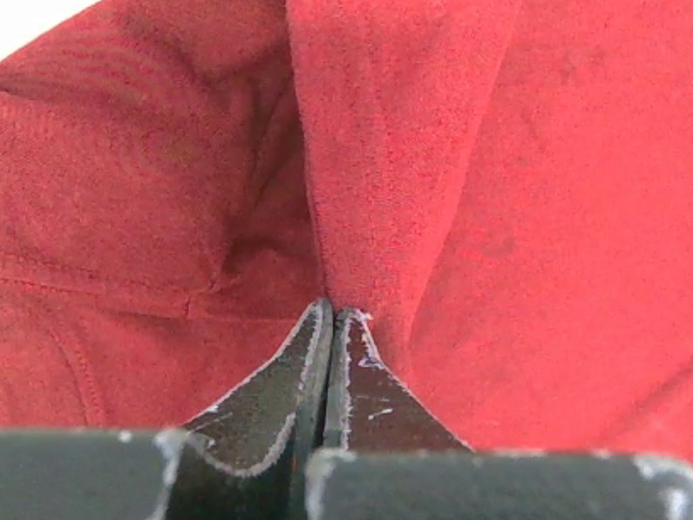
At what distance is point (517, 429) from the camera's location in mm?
300

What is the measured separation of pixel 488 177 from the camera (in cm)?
26.1

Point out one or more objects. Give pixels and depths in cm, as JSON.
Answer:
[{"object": "red cloth", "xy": [590, 172], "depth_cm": 28.0}]

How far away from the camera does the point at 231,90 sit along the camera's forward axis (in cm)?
20.7

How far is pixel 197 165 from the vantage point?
0.670 feet

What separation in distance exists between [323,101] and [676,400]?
0.255 meters

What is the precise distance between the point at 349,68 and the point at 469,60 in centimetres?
4.9

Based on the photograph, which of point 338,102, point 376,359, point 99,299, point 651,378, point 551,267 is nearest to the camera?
point 376,359

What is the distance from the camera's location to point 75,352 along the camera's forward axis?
0.704 feet

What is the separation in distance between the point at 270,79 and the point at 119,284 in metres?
0.080

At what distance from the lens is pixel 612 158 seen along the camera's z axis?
0.283m

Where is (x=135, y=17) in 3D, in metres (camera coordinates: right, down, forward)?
(-0.061, -0.070, 0.192)

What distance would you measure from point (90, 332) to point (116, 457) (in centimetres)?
19.4

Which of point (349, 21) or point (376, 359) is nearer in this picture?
point (376, 359)

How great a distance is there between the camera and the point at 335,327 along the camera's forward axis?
0.130 metres

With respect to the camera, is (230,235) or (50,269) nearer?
(50,269)

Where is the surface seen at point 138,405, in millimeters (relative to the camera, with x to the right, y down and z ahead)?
(-70, 49, 228)

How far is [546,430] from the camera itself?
0.307 meters
